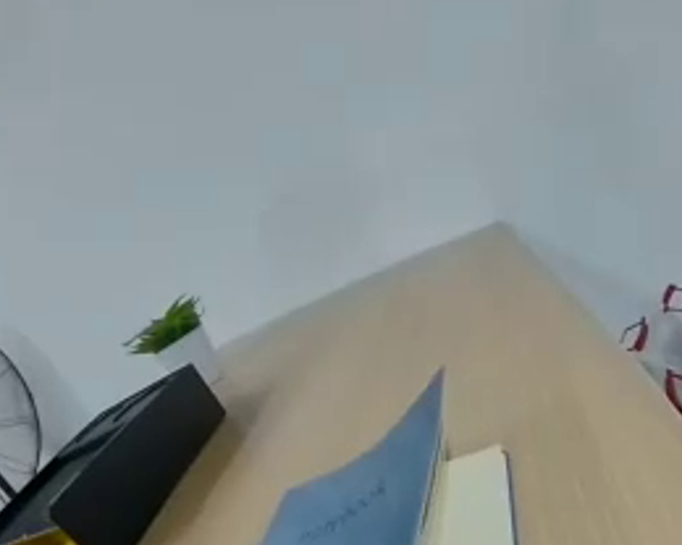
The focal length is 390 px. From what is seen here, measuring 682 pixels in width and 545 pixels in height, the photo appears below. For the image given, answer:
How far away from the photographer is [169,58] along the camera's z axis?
2.780 ft

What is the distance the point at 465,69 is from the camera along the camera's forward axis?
0.73 m

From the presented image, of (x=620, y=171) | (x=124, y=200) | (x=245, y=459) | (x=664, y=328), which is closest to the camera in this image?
(x=245, y=459)

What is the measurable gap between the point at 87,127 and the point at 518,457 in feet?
3.75

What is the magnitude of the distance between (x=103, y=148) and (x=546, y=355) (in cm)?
106.2

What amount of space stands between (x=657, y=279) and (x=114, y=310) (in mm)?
1363

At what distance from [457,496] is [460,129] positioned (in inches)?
28.48

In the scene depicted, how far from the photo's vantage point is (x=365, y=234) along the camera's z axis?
85.3cm

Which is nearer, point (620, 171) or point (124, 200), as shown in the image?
point (620, 171)

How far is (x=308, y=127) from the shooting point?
0.82 metres

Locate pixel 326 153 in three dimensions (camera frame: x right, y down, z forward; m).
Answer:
(-0.031, -0.243, 0.830)

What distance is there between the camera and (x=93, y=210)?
0.99 meters

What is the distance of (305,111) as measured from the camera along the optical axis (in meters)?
0.82

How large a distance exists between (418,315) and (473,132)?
46.2 cm

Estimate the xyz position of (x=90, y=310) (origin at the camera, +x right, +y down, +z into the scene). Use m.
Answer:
(-0.733, 0.078, 1.087)

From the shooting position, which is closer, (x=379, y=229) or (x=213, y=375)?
(x=213, y=375)

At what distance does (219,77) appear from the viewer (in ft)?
2.74

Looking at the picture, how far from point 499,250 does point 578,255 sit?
30.8 cm

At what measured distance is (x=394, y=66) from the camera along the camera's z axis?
75.7 cm

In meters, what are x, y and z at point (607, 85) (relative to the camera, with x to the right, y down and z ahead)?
(0.484, -0.386, 0.665)

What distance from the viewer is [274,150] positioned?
2.797 feet

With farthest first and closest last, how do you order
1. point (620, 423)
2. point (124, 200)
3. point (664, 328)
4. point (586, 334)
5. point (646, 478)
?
point (124, 200), point (664, 328), point (586, 334), point (620, 423), point (646, 478)

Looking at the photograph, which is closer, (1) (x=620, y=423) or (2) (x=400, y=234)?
(1) (x=620, y=423)
